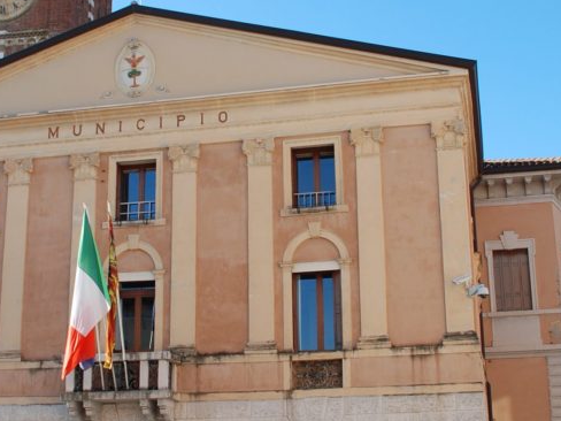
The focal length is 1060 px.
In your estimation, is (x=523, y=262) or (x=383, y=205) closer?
(x=383, y=205)

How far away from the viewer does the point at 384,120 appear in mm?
23041

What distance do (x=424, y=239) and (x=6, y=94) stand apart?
425 inches

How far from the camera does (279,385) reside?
2196cm

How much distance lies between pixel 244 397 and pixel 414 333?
376 cm

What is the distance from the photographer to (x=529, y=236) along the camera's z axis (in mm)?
27577

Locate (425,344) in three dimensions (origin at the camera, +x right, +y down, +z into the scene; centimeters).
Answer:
(293, 271, 2159)

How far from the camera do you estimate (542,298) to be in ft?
88.7

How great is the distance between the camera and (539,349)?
87.1ft

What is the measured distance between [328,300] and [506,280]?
274 inches

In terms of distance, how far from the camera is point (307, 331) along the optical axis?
73.8 feet

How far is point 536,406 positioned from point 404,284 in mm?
6455

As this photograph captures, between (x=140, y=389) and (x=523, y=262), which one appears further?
(x=523, y=262)

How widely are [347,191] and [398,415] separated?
484 cm

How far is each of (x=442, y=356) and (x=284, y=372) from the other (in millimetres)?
3230

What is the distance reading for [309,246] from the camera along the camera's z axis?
2275 centimetres

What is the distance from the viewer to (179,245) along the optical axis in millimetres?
23255

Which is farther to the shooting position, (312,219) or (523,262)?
(523,262)

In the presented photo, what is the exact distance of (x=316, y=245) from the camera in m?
22.7

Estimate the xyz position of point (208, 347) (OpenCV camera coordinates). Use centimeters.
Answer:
(-154, 294, 2262)

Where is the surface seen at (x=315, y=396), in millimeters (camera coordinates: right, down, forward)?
(714, 3794, 21729)
